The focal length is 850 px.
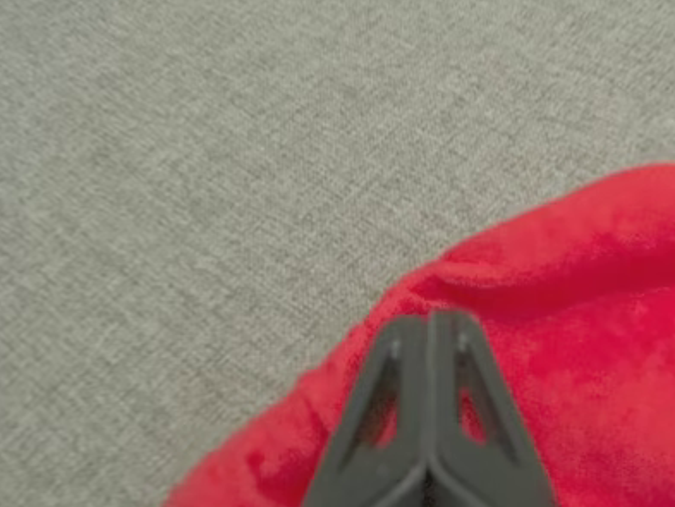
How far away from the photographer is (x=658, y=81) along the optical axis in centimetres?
18.0

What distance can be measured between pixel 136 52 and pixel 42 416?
0.096m

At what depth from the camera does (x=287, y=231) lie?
0.166 meters

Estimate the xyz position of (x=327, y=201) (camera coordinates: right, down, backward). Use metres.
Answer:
(-0.002, -0.010, -0.170)

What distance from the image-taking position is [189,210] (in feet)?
0.566

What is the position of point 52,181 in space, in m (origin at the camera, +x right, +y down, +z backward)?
(-0.060, -0.015, -0.183)

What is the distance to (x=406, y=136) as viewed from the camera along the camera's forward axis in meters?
0.178

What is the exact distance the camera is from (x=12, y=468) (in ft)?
0.471

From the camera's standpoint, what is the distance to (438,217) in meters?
0.163

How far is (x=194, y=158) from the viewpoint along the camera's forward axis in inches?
7.16

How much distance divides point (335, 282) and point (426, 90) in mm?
55

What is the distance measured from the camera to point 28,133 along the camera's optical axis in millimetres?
194

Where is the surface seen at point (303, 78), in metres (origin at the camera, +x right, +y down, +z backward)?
(-0.008, -0.040, -0.194)

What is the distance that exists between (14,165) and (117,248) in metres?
0.037

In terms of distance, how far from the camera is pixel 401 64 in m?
0.193
